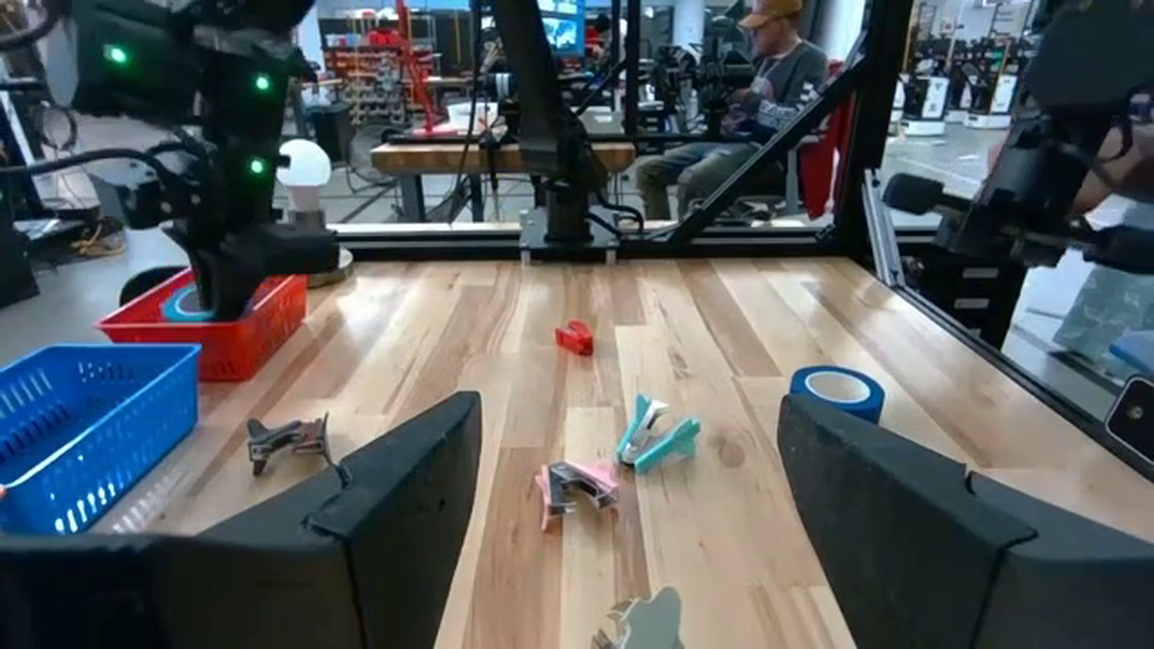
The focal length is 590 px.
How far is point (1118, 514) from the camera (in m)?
0.332
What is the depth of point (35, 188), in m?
3.480
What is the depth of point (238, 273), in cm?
44.6
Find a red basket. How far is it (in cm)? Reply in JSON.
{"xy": [242, 343], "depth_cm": 46.0}
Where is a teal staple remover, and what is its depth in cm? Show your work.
Position in the image: (642, 449)
Endpoints: (628, 429), (694, 454)
Size in the image = sqrt((694 - 628)^2 + (454 - 429)^2) = 71 px
Physical size ≈ 4.6 cm
Distance from the camera = focal length * physical size / size in the image = 590 * 4.6 / 71 = 38.2 cm
